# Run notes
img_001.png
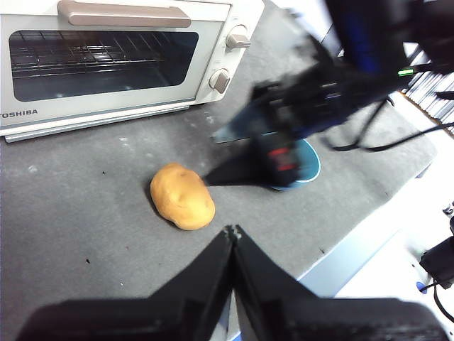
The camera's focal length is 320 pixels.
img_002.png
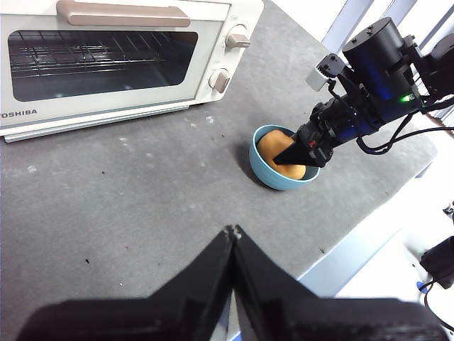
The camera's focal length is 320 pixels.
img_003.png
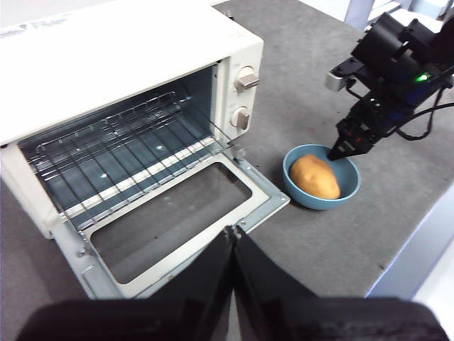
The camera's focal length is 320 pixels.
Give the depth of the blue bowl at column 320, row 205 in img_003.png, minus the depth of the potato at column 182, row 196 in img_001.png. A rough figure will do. 10 cm
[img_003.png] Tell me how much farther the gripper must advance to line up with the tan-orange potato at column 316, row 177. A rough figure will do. 36 cm
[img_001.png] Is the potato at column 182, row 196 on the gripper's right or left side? Left
